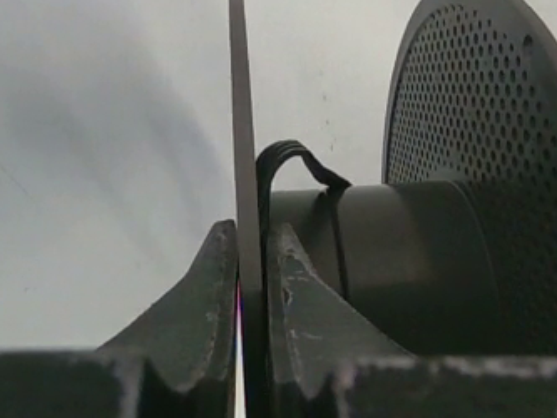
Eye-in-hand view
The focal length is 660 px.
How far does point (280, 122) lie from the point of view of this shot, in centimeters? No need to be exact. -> approx. 40 cm
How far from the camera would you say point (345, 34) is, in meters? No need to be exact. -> approx. 0.42 m
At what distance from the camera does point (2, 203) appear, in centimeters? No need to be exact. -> approx. 36 cm
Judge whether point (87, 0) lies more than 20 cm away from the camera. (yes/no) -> yes
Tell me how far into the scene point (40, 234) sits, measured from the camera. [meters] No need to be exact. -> approx. 0.37 m
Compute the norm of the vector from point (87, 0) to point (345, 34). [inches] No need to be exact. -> approx. 6 in
